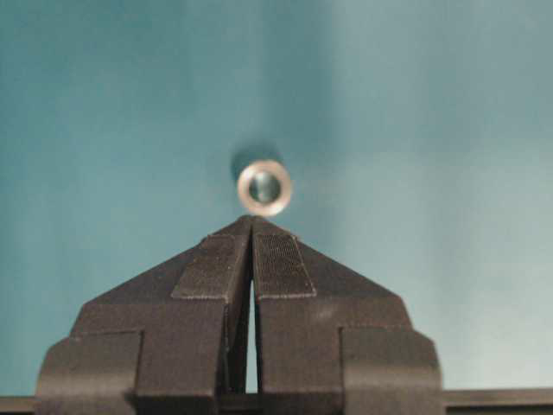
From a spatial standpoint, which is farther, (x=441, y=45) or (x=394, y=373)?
(x=441, y=45)

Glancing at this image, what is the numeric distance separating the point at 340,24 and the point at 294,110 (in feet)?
0.14

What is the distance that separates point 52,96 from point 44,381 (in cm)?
20.8

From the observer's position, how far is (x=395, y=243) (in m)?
0.26

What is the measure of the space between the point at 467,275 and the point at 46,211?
0.20m

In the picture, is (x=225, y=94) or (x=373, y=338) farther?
(x=225, y=94)

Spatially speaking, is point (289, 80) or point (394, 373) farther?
point (289, 80)

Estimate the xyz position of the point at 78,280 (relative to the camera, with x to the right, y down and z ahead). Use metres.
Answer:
(-0.090, 0.037, 0.264)

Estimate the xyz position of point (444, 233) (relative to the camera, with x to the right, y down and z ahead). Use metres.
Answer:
(0.084, 0.014, 0.258)

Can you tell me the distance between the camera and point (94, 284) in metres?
0.26

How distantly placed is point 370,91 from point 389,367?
0.20m

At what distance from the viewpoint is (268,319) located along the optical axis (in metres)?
0.08

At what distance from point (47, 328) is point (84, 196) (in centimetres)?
6.9

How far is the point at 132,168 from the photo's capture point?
0.26 meters

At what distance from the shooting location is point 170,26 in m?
0.24

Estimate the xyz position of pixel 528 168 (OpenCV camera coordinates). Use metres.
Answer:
(0.121, -0.017, 0.253)

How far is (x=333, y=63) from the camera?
0.810 feet

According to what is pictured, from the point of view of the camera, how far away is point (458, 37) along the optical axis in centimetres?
24.5

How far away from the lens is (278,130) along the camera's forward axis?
0.25 m

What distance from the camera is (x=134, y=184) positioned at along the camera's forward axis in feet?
0.84

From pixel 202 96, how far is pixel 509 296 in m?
0.17
